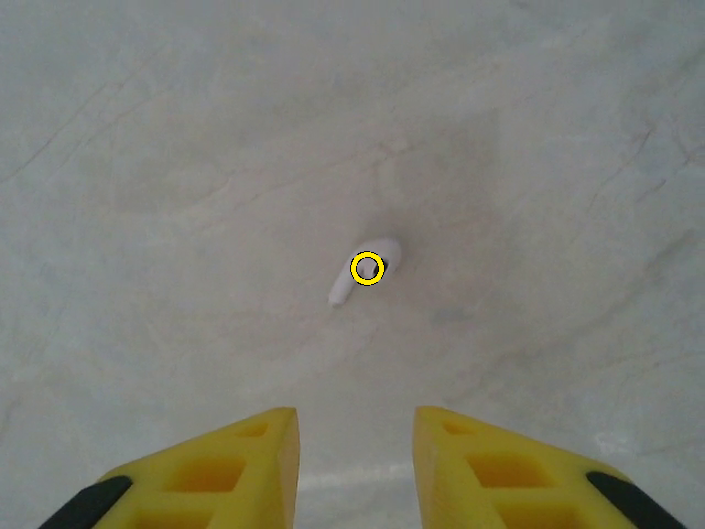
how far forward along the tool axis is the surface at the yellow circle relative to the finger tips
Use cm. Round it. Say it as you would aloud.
Seven centimetres.
